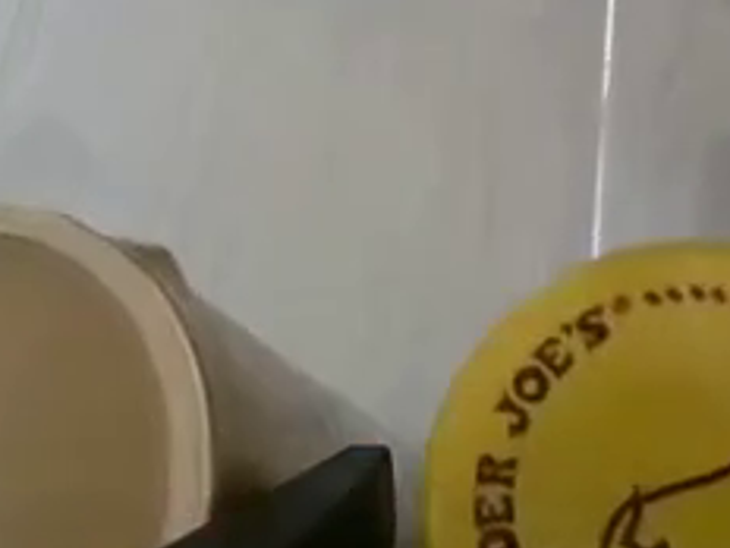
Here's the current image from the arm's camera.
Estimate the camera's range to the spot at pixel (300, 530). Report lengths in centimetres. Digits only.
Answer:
8.7
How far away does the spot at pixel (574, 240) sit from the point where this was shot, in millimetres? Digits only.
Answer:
202
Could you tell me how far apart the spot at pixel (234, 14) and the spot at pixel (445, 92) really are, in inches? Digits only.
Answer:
2.2
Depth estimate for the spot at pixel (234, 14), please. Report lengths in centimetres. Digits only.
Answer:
25.1
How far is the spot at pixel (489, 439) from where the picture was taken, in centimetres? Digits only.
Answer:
8.5
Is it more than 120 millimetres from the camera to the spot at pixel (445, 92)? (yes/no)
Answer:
yes
